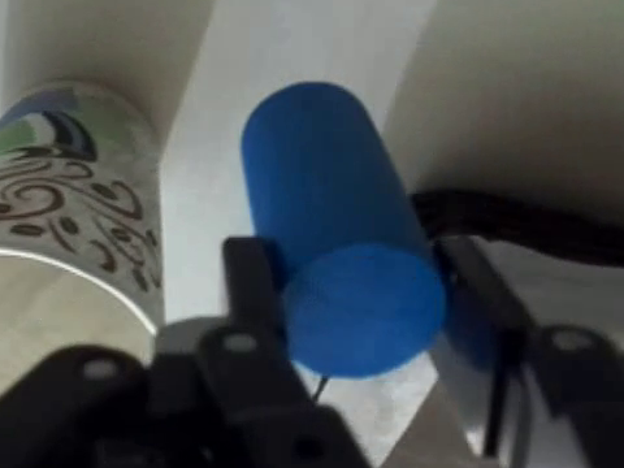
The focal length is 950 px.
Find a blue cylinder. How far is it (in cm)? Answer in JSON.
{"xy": [337, 225], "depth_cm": 15.5}
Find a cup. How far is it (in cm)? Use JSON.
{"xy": [25, 277], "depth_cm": 25.6}
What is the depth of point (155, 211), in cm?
29.8
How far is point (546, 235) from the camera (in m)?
0.330
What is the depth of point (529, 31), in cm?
30.9
